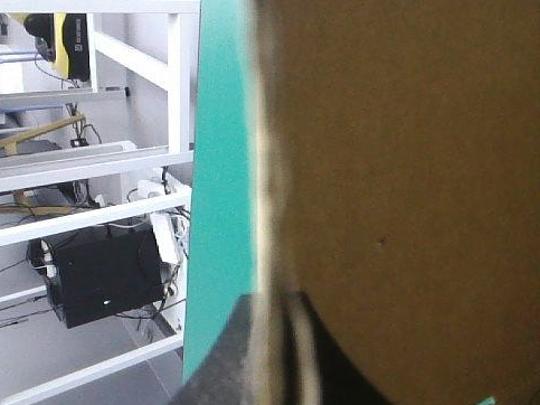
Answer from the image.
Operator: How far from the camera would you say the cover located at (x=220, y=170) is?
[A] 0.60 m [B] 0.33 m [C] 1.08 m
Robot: [A] 0.60 m
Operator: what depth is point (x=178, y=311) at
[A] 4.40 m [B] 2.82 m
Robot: [B] 2.82 m
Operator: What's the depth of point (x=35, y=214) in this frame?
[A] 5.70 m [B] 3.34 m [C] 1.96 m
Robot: [B] 3.34 m
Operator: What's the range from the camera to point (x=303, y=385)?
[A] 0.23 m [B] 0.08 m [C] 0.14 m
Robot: [B] 0.08 m
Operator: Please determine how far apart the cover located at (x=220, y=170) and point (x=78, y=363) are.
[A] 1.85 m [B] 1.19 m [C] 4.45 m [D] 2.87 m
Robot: [D] 2.87 m
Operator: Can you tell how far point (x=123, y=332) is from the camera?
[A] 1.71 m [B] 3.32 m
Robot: [B] 3.32 m
